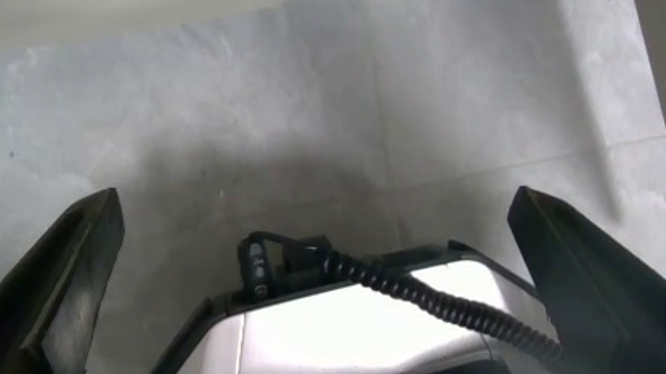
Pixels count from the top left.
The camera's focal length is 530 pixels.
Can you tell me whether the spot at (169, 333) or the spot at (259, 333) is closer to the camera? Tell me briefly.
The spot at (259, 333), I think.
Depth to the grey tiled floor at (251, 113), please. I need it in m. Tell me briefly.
The grey tiled floor at (251, 113) sits about 0.652m away.
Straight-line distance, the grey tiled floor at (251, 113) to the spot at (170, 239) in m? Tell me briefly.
It comes to 0.188m.
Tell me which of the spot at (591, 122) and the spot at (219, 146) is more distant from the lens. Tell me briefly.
The spot at (591, 122), I'd say.
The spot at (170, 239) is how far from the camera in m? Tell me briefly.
0.639m or so.
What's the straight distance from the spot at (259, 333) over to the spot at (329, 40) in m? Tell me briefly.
They're about 0.396m apart.
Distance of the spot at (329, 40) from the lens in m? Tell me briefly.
Roughly 0.670m.
